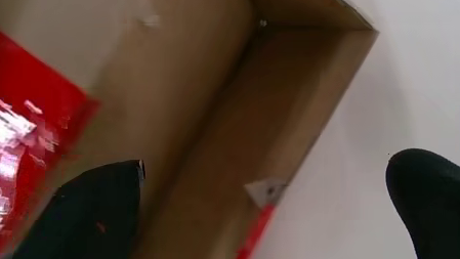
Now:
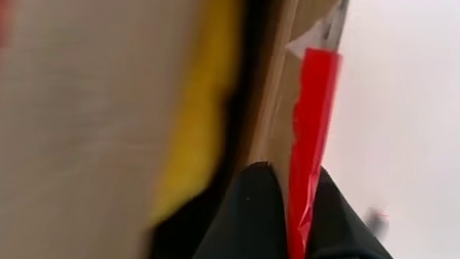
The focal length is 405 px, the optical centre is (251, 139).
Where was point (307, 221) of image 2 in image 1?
on the gripper
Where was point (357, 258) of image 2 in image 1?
on the gripper
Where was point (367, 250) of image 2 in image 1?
on the gripper
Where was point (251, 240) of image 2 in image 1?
on the gripper
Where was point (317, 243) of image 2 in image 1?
on the gripper
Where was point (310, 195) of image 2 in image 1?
on the gripper
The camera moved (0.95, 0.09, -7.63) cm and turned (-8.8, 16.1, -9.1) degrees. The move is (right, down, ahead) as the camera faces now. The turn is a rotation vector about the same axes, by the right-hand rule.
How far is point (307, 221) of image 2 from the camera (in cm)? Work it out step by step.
Same point in image 1: it moves with the camera, so can't triangulate
Estimated depth: about 6.2 cm
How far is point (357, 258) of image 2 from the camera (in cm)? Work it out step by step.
Same point in image 1: it moves with the camera, so can't triangulate
Estimated depth: about 5.9 cm
